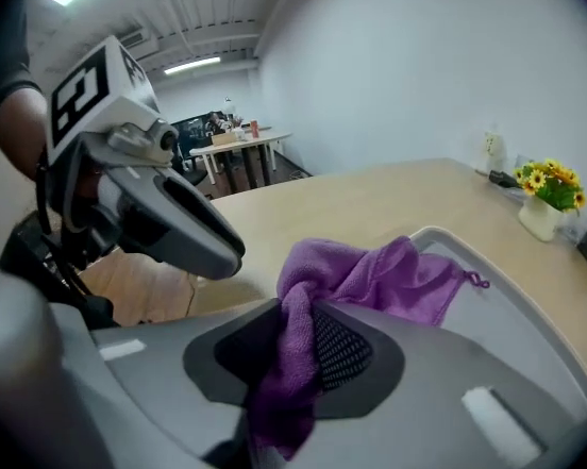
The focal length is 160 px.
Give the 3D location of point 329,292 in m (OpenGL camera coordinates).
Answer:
(0.026, -0.044, -0.114)

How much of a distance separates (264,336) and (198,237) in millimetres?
73

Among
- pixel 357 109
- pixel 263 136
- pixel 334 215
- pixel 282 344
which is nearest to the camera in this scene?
pixel 282 344

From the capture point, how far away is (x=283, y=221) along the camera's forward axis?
9.93 inches

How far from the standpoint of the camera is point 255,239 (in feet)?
0.735

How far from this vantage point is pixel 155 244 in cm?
8.0

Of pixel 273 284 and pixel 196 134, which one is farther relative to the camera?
pixel 196 134

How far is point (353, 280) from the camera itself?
114mm

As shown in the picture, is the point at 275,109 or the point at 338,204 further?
the point at 275,109

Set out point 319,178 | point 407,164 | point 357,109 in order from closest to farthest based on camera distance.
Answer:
point 319,178 → point 407,164 → point 357,109

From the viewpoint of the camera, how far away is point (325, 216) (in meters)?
0.252

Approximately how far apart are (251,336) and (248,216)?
0.223m

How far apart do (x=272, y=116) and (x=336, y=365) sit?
375.4 cm

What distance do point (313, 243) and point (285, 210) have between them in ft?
0.549

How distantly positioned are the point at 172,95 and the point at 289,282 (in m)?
5.086

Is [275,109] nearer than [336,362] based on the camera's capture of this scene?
No

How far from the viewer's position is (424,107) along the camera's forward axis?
20.16 inches

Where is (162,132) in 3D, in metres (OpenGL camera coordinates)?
(-0.109, 0.082, -0.095)

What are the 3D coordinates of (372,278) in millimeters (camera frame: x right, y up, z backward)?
(62, -35, -116)

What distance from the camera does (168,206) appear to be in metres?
0.086

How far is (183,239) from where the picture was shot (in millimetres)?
84

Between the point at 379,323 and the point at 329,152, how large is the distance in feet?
5.696

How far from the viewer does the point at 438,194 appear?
27.4 cm
